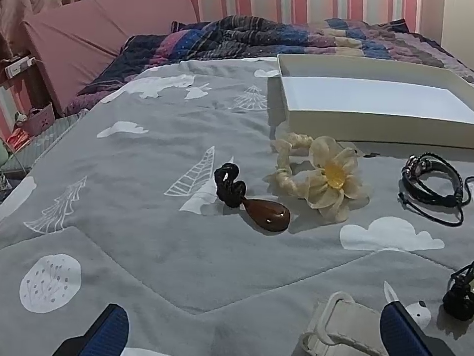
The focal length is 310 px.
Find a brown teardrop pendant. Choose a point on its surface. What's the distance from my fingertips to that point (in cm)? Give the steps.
Where the fingertips would meet: at (251, 301), depth ≈ 13.1 cm
Brown teardrop pendant: at (270, 216), depth ≈ 22.2 cm
Ahead = object depth − fingertip depth = 22.2 − 13.1 = 9.1 cm
Right of the fingertips ≈ 1.4 cm
Down from the fingertips ≈ -3.8 cm
Total distance = √(ahead² + right² + down²) = √(9.1² + 1.4² + (-3.8)²) = 10.0 cm
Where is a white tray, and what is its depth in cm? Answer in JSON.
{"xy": [339, 97], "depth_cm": 39.1}
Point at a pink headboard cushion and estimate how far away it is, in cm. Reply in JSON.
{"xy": [76, 39], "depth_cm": 125.3}
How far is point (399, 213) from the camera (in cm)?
22.5
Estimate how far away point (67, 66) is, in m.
1.226
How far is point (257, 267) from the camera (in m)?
0.198
